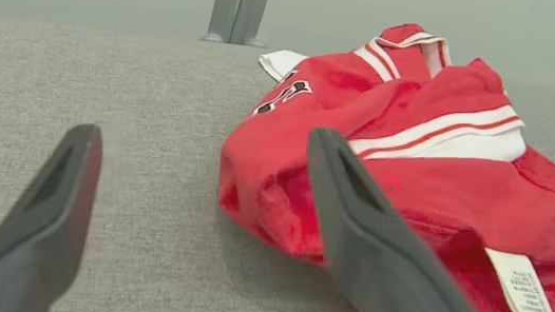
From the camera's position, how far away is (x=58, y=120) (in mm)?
276

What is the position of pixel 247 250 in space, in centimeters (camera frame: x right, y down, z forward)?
(-1.5, 4.4, 24.5)

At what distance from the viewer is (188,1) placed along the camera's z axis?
69.6cm

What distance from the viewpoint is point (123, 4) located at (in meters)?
0.673

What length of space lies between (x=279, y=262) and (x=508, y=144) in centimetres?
15.4

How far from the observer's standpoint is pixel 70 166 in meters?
0.086

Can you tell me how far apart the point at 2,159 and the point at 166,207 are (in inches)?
3.40

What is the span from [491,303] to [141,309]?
145mm

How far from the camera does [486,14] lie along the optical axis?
83.4 cm

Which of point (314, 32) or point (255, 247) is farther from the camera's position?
point (314, 32)

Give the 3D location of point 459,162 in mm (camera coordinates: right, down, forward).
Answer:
(87, 2, 269)

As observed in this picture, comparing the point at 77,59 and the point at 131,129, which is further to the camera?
the point at 77,59

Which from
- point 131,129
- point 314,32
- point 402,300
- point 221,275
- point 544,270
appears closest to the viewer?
point 402,300

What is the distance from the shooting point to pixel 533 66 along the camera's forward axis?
0.924 meters

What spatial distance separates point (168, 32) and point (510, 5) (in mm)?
524

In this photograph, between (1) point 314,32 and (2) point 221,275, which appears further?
(1) point 314,32

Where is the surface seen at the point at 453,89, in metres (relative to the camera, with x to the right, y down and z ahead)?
(0.101, -0.040, 0.320)

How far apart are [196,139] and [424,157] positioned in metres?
0.122

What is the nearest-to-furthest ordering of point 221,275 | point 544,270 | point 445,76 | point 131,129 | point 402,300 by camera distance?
point 402,300 < point 221,275 < point 544,270 < point 131,129 < point 445,76

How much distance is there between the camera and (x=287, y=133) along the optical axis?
0.226 metres

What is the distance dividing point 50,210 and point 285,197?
0.427ft

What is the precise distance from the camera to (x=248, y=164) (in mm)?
207

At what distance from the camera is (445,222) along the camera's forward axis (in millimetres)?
229
